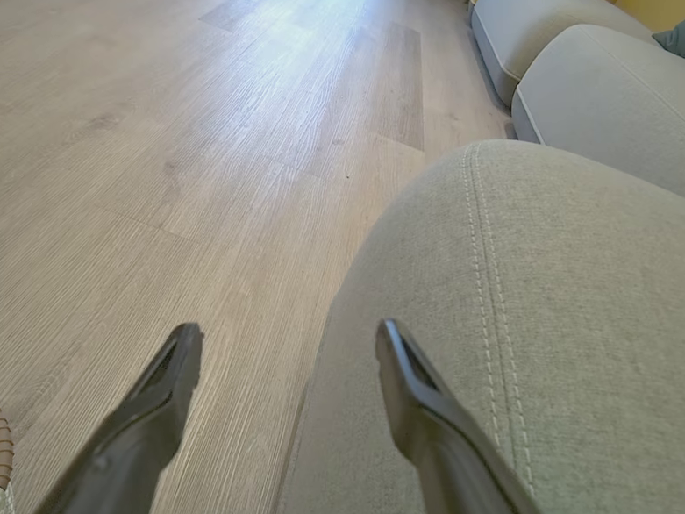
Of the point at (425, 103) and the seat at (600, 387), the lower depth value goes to the seat at (600, 387).
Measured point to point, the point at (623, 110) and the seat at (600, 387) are 917 millimeters apart.
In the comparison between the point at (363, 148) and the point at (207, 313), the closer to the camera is the point at (207, 313).
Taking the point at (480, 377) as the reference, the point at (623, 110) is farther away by 726 millimeters.
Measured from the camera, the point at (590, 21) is 1422 millimeters away.
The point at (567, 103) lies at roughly 1101 millimeters from the camera.
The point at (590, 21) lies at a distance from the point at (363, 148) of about 920 millimeters.
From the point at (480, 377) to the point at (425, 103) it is 1345 millimeters.
